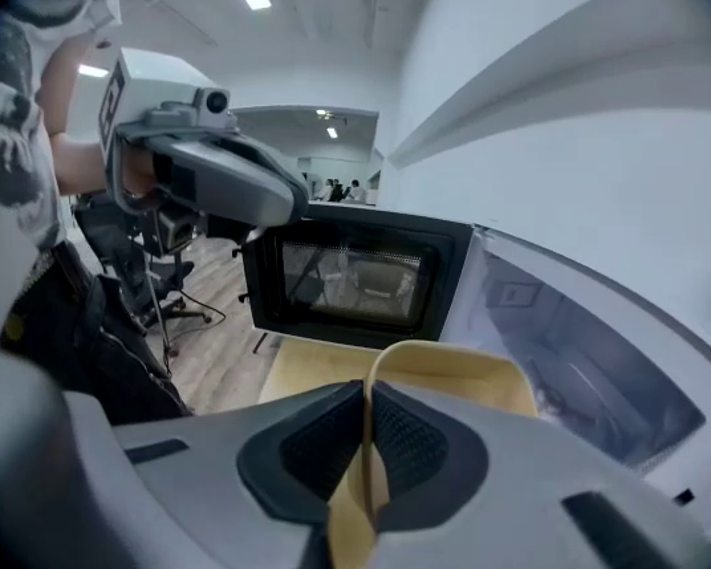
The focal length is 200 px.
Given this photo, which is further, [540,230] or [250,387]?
[250,387]

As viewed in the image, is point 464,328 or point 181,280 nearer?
point 464,328

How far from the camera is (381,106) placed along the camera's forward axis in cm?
235.3

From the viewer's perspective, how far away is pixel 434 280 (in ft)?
0.957

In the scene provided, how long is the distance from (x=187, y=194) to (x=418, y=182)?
1.887 metres

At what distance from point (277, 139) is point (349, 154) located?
72.66 inches

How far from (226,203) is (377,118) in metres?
3.436

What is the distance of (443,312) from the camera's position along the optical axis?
0.308 metres

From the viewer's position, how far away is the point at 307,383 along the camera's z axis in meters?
0.294

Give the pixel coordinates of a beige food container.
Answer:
(451, 361)

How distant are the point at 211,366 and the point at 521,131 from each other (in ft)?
6.121

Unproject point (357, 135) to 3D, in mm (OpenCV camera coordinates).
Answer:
(12, -3448, 4024)

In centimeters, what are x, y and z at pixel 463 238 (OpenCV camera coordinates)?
(15.1, -6.5, 25.4)

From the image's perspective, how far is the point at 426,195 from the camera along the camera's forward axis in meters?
1.418

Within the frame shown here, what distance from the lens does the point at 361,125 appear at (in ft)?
12.751

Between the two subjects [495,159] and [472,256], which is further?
[495,159]

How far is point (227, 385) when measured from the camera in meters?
0.958

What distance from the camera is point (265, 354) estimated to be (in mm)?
1196
